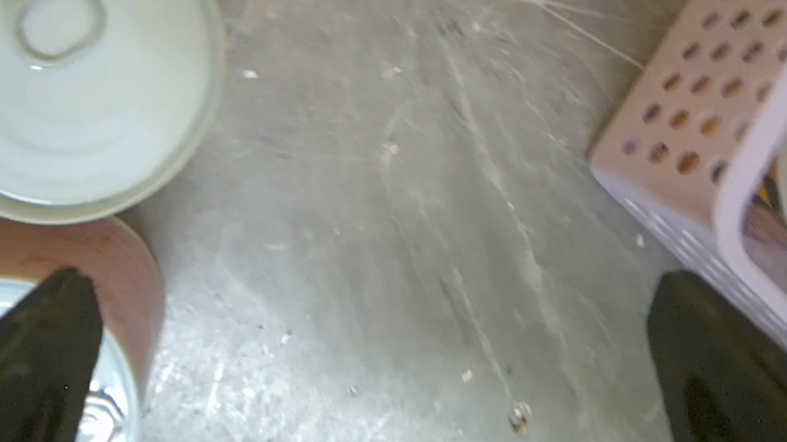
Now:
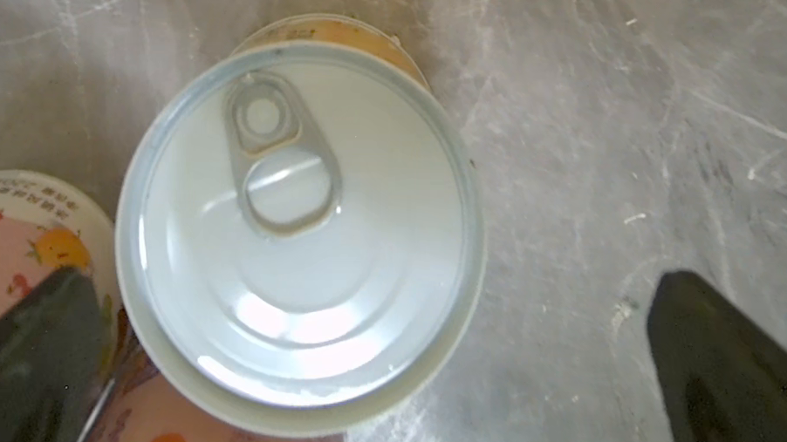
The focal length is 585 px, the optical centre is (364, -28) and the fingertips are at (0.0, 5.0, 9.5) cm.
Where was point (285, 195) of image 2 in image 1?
[53, 30]
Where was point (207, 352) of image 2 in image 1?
out of view
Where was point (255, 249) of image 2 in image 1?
[29, 77]
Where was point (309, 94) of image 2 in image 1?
out of view
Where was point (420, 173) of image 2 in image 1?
[169, 2]
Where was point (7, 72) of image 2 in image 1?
out of view
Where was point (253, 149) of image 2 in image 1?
out of view
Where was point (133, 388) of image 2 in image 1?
out of view
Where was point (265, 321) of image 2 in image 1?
[42, 136]
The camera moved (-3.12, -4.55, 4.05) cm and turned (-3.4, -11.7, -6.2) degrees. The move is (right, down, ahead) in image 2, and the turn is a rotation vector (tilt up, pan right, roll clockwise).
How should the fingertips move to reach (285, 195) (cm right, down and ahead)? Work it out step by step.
Same point in image 1: (53, 30)
Lens distortion: small
Without the rotation = (53, 30) rotated by (3.4, 11.7, 6.2) degrees = (191, -33)
Disparity in y = -33 - 195 = -228 px
Pixels from centre = -33 - (-28) = -5 px
Depth = (focal length * move down - pixels from centre * move ahead) / disparity = (585 * (-4.55) - (-5) * 4.05) / (-228) = (-2661.75 - (-20.25)) / (-228) = -2641.5 / (-228) = 11.6 cm
Right of the camera ~ -1.6 cm
Down from the camera ~ 4.1 cm
From the fingertips = (right, down, depth) - fingertips = (-1.6, 4.1, 11.6) - (0.0, 5.0, 9.5) = (-1.6, -0.9, 2.1) cm
Would the fingertips close on that exact spot? no
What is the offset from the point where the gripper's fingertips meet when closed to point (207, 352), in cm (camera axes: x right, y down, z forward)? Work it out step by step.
Same point in image 1: out of view, so can't triangulate
Estimated depth ~ 12.0 cm
Right of the camera ~ -3.2 cm
Down from the camera ~ 7.3 cm
From the fingertips = (right, down, depth) - fingertips = (-3.2, 7.3, 12.0) - (0.0, 5.0, 9.5) = (-3.2, 2.3, 2.5) cm
Would the fingertips close on that exact spot? no
